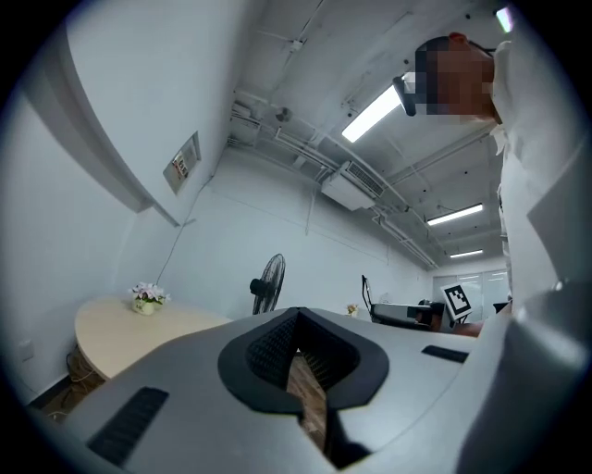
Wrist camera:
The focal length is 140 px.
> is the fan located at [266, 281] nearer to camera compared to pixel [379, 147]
Yep
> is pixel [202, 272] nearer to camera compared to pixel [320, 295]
Yep
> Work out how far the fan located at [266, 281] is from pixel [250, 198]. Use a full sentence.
As the crow flies, the fan located at [266, 281] to pixel [250, 198] is 138cm.
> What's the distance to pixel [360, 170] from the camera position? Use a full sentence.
Pixel [360, 170] sits 205cm from the camera.
